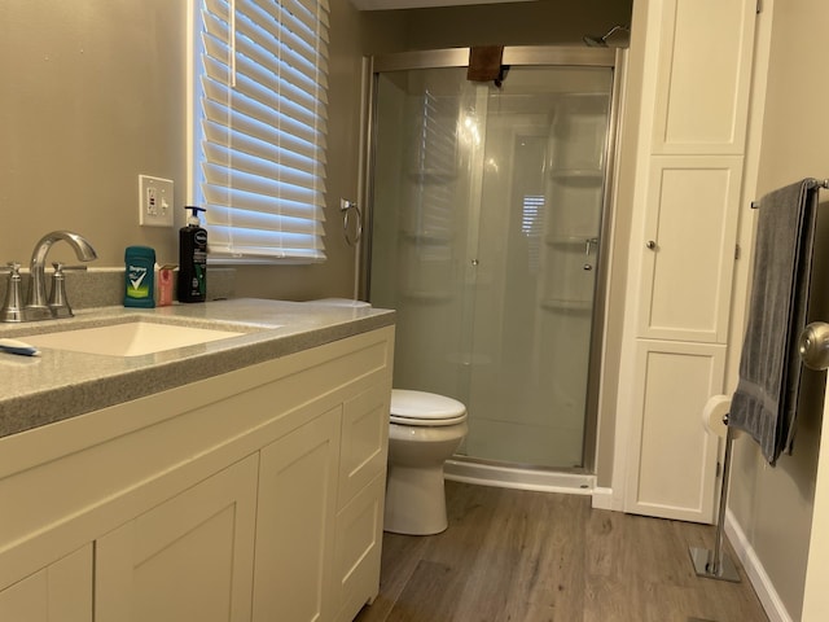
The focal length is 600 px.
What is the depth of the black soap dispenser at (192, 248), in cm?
160.0
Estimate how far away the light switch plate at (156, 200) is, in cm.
152.1
